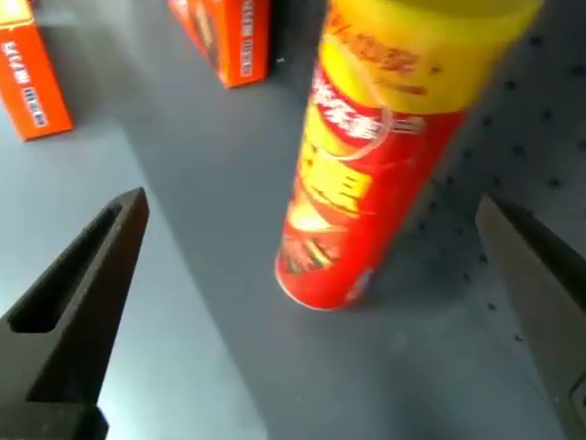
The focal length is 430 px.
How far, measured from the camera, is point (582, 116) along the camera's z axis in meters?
0.204

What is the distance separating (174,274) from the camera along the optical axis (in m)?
0.308

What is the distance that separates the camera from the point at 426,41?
131mm

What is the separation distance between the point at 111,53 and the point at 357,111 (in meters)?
0.367

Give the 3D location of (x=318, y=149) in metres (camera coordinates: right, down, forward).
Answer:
(0.011, -0.032, 0.197)

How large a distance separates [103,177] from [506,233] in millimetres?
318

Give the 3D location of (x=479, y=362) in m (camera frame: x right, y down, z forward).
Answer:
(0.128, 0.098, 0.297)

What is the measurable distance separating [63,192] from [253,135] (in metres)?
0.169

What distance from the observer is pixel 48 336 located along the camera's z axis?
7.3cm

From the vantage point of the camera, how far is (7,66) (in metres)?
0.298

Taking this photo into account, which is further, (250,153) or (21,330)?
(250,153)

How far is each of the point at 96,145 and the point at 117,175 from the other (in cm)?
3.9

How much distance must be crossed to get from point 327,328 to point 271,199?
0.118 metres

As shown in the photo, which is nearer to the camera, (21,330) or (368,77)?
(21,330)

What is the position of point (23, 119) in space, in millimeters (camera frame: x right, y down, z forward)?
(-213, -80, 333)

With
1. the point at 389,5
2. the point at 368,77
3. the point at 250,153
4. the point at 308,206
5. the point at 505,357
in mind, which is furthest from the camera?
the point at 250,153

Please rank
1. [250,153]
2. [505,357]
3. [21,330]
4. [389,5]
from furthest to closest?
[250,153], [505,357], [389,5], [21,330]

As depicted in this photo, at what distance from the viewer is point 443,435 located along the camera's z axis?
27.1 centimetres

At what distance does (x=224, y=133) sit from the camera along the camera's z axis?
0.397 metres

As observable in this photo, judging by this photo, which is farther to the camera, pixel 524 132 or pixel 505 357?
pixel 505 357

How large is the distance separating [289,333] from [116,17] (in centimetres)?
40.3

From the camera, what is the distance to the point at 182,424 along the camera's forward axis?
25.2cm

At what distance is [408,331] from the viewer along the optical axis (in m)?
0.308
